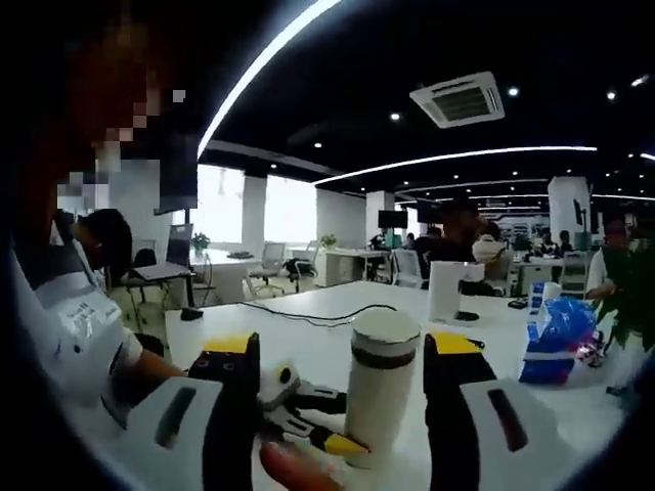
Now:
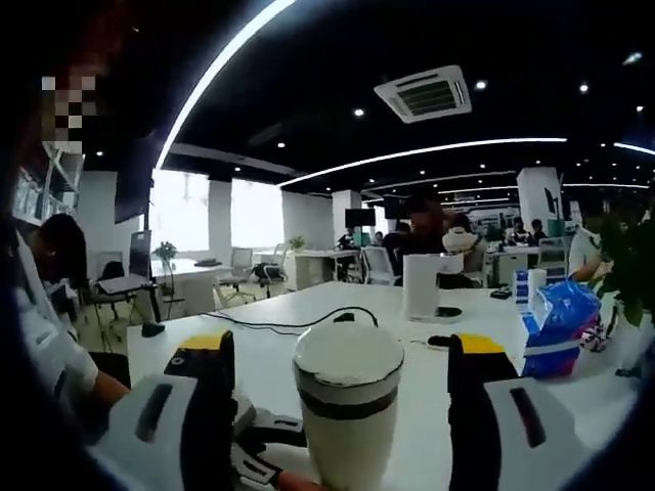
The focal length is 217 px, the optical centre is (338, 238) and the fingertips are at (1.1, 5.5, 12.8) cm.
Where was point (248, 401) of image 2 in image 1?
[295, 373]
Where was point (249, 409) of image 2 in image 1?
[295, 380]
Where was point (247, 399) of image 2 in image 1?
[294, 371]
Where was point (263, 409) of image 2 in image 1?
[305, 381]
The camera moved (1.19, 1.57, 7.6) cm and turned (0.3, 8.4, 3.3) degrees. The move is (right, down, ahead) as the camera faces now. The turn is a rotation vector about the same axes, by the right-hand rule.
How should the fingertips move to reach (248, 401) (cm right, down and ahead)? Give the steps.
Match in image 1: (295, 373)
Lens distortion: too large to triangulate
Depth by eye: about 16.5 cm
Right of the camera: about -9.6 cm
Down from the camera: about 17.3 cm
From the fingertips = (right, down, depth) - fingertips = (-9.6, 17.3, 16.5) - (1.1, 5.5, 12.8) = (-10.7, 11.8, 3.7) cm
If I closed now, would that point be between the fingertips? no
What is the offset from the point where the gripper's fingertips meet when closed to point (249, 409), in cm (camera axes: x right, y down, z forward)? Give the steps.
Match in image 1: (295, 380)
Lens distortion: too large to triangulate
Depth by eye: about 15.7 cm
Right of the camera: about -9.3 cm
Down from the camera: about 17.9 cm
From the fingertips = (right, down, depth) - fingertips = (-9.3, 17.9, 15.7) - (1.1, 5.5, 12.8) = (-10.4, 12.4, 2.9) cm
If I closed now, would that point be between the fingertips? no
